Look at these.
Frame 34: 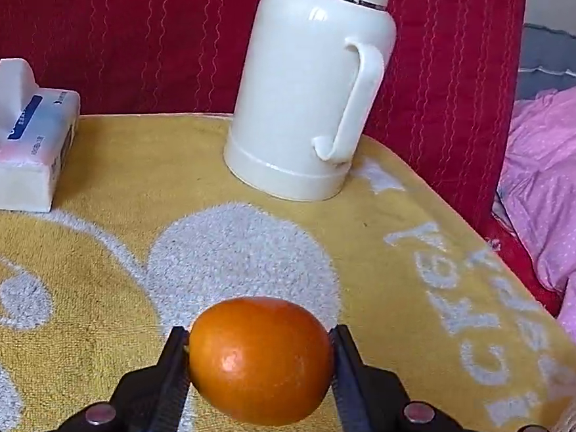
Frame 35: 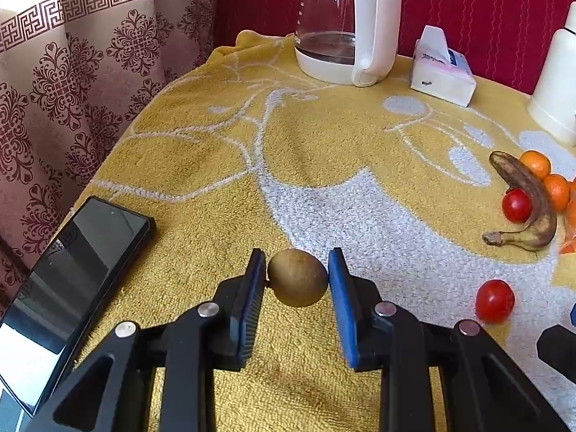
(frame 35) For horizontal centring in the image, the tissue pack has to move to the left.
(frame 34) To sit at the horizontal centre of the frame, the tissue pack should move right.
